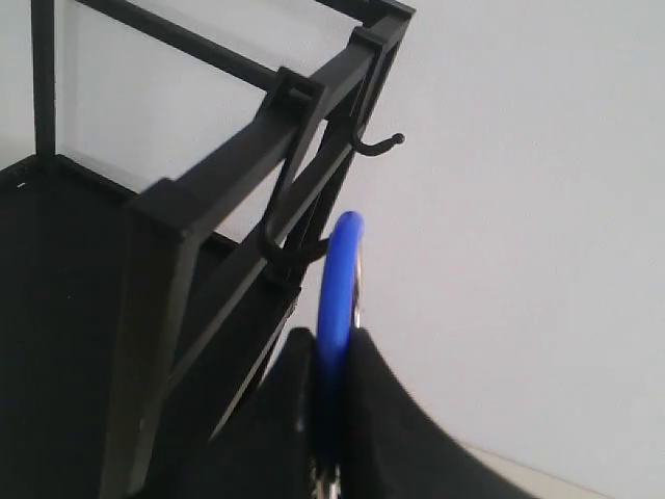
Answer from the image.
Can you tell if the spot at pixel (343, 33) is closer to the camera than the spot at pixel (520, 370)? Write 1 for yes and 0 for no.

1

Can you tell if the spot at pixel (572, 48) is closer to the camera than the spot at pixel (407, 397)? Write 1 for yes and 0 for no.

0

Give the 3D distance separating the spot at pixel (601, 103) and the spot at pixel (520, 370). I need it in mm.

approximately 251 mm

